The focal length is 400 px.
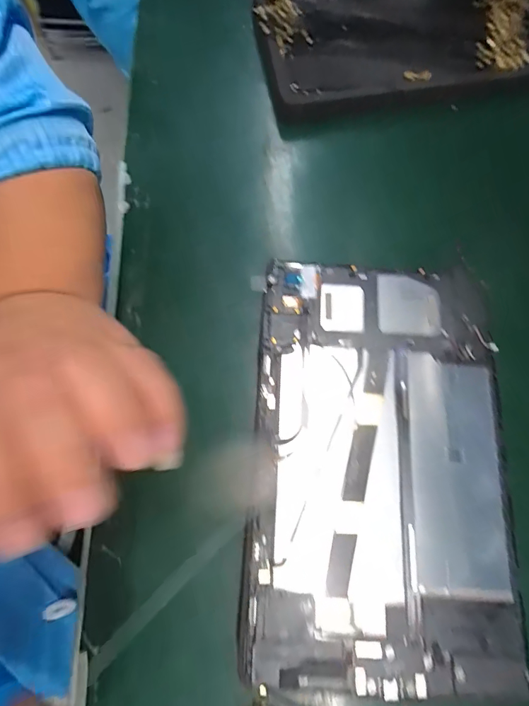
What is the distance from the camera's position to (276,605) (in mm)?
227

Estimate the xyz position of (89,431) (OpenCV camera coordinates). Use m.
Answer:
(-0.054, 0.024, 0.128)

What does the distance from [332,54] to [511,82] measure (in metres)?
0.158

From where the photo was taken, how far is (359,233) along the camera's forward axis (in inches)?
17.79

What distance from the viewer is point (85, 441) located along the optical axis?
127 millimetres

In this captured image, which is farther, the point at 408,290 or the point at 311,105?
the point at 311,105

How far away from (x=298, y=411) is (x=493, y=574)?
140 millimetres

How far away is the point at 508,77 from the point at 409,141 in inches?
3.55

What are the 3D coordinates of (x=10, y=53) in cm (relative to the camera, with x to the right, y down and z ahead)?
(-11.8, -13.9, 18.1)

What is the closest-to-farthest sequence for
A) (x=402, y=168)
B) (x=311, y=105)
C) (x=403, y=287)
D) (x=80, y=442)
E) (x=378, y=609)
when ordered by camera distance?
(x=80, y=442) → (x=378, y=609) → (x=403, y=287) → (x=311, y=105) → (x=402, y=168)

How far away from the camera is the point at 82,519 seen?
0.126m

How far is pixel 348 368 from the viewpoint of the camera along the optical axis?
257 mm

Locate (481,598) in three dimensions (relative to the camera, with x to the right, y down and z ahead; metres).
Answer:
(0.119, 0.133, 0.226)

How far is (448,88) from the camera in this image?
12.80 inches

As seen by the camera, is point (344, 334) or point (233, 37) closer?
point (344, 334)

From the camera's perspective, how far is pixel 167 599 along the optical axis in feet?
0.801

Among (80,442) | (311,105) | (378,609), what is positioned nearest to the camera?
(80,442)

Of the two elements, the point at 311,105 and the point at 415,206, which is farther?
the point at 415,206

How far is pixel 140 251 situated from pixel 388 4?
0.309 m

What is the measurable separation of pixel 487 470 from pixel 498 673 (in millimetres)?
100

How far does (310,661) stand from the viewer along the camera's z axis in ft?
0.725

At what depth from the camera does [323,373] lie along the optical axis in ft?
0.844

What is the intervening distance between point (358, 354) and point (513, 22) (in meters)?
0.341
